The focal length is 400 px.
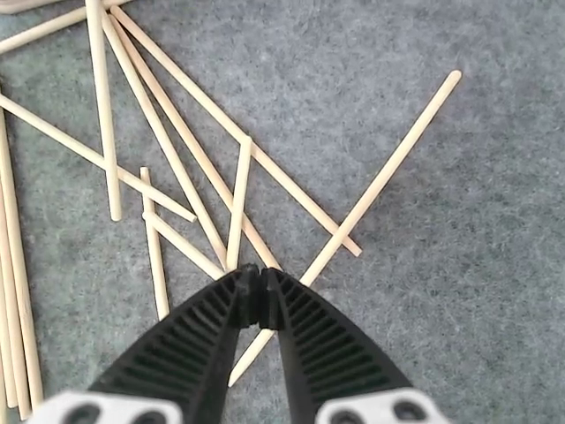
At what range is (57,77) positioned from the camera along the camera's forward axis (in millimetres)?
227

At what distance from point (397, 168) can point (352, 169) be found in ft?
0.075

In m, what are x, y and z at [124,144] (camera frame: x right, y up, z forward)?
(-0.091, 0.037, 0.219)

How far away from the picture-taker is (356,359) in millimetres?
90

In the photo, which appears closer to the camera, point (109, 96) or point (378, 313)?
point (378, 313)

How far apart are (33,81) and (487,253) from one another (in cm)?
26.4

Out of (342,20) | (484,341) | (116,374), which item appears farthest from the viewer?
(342,20)

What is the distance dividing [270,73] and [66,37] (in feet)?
0.400

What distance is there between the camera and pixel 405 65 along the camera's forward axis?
0.208 meters

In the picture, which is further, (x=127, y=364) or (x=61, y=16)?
(x=61, y=16)

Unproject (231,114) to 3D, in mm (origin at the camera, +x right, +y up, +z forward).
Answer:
(-32, 53, 215)

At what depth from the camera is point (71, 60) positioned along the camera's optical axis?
22.8cm

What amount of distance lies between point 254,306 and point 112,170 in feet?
0.427

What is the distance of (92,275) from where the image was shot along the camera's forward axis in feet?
0.701

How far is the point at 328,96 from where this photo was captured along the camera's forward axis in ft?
0.692

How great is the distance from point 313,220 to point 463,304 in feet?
0.274

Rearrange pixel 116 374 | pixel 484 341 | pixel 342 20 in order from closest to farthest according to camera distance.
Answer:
pixel 116 374 < pixel 484 341 < pixel 342 20

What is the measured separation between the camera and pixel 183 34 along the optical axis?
0.223 m

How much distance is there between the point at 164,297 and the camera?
0.675 ft

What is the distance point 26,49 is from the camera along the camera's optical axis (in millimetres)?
231

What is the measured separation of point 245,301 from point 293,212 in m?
0.095

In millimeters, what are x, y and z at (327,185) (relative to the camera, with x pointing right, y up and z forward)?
(19, 14, 206)

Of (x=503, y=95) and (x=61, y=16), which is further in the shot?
(x=61, y=16)
